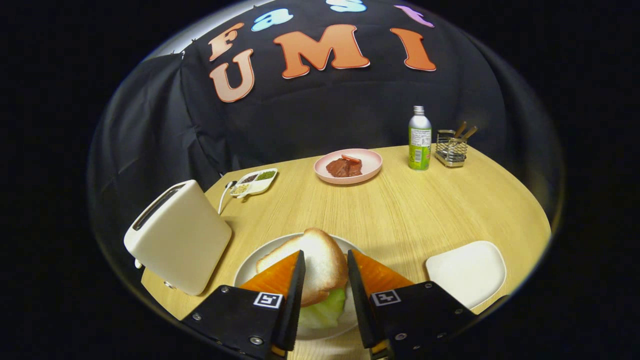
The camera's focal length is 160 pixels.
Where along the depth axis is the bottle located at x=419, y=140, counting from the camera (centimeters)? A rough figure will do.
36
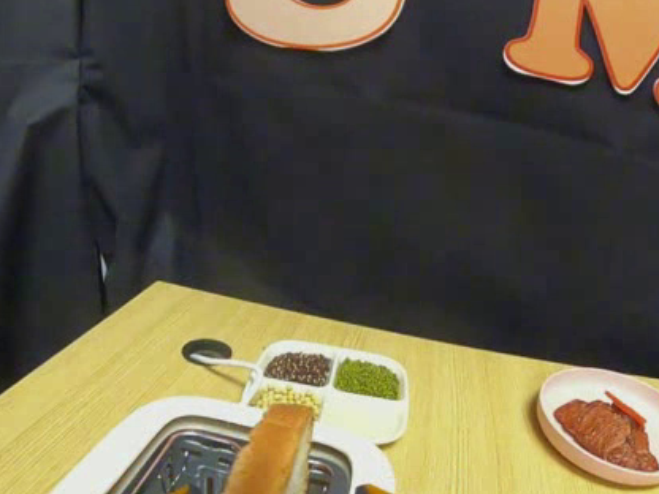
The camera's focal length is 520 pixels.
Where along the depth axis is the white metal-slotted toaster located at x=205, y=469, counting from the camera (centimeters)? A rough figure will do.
19
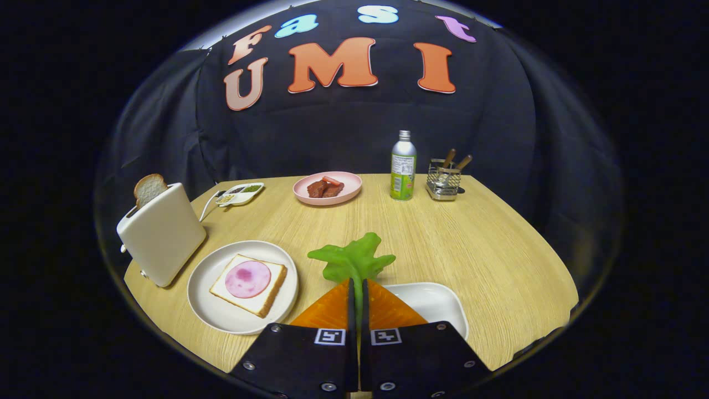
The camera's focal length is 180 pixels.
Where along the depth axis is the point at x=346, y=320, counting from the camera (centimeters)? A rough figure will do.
8
